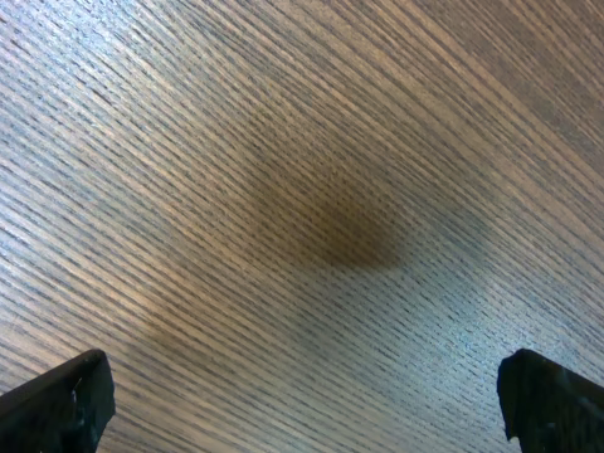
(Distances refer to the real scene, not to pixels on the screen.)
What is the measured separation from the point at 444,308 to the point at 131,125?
10.3cm

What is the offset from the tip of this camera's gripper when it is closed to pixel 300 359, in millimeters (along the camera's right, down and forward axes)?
(-2, 6, 29)

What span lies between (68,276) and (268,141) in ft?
0.207

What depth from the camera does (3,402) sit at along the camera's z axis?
69mm

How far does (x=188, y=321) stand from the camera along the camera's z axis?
0.116m

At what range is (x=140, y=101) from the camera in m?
0.100

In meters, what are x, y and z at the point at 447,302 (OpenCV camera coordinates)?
(0.045, 0.024, 0.126)

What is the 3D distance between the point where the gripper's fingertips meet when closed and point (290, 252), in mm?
34

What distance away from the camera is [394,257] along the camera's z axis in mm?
119

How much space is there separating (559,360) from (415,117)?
100mm

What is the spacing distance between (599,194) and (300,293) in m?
0.098

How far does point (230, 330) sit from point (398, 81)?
83 mm

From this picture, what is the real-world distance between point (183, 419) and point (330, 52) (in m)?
0.113

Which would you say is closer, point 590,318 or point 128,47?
point 128,47

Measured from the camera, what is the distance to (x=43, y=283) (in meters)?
0.108

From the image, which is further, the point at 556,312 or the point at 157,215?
the point at 556,312

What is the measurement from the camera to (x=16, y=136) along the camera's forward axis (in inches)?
3.86

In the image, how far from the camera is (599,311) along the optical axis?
0.135 m

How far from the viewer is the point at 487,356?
0.133 metres

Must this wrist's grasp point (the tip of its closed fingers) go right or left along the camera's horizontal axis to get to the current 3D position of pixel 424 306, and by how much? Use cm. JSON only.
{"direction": "right", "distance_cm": 3.6}

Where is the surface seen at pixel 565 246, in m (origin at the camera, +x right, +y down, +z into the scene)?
(0.084, 0.006, 0.126)

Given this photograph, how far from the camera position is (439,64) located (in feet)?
0.351

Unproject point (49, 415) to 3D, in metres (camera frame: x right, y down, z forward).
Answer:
(-0.045, 0.034, 0.074)

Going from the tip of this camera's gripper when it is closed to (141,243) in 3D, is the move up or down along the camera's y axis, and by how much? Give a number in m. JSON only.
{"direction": "up", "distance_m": 0.030}
